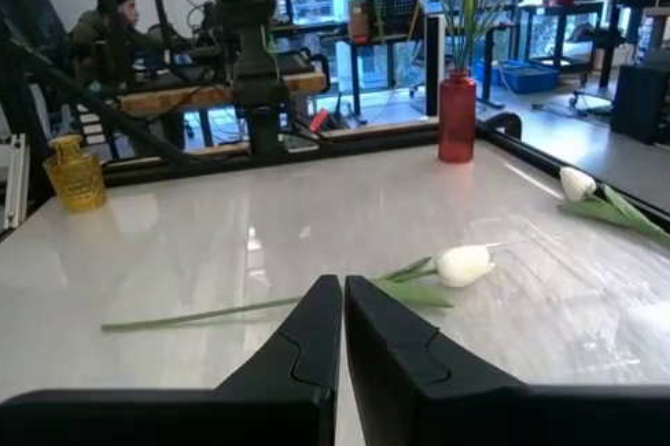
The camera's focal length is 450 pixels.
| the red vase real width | 1.9 in |
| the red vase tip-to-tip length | 5.2 in |
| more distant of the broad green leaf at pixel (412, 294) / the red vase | The red vase |
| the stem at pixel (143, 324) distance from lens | 14.9 in |
